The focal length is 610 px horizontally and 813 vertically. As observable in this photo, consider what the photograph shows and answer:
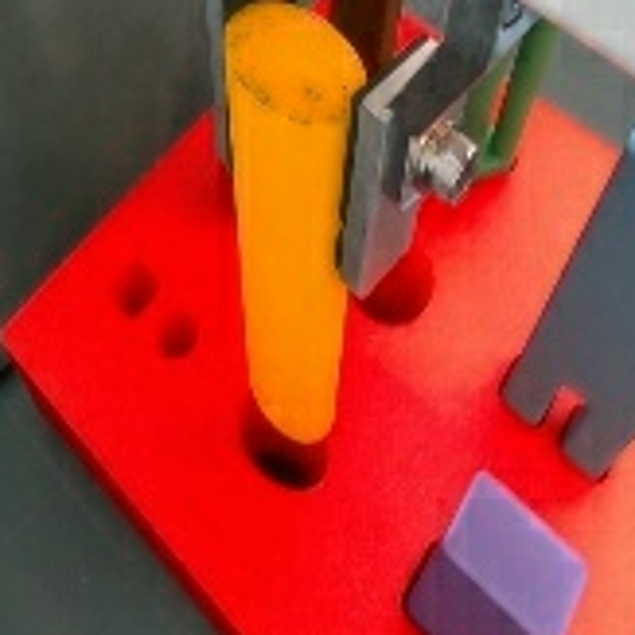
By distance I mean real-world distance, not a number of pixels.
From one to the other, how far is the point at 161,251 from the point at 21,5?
0.376 ft

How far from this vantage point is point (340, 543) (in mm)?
208

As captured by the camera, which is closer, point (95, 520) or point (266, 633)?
point (266, 633)

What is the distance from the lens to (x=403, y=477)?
0.219 metres

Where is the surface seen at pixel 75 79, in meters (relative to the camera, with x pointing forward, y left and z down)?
(0.290, 0.118, -0.088)

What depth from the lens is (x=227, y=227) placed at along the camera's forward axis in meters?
0.261

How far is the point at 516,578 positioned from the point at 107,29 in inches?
10.34

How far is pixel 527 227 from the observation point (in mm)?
269

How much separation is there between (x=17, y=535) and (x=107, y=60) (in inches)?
6.91

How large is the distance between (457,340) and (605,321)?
0.224ft

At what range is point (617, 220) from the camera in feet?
0.533

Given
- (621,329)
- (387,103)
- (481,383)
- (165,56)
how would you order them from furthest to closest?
(165,56)
(481,383)
(621,329)
(387,103)

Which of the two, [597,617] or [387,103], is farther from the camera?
[597,617]

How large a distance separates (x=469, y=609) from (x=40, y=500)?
0.184 meters

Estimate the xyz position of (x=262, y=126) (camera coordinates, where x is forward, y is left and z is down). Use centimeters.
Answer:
(11.8, 1.1, -2.8)

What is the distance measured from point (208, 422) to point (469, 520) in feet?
0.333

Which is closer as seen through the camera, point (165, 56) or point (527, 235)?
point (527, 235)

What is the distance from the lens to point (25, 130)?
0.276m

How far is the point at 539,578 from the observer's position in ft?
0.513

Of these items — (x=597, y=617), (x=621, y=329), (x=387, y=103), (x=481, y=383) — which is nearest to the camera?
(x=387, y=103)

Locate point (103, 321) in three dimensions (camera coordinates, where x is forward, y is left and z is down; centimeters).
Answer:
(23.8, 8.6, 0.1)

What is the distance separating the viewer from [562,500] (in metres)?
0.219

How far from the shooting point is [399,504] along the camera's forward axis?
215 mm
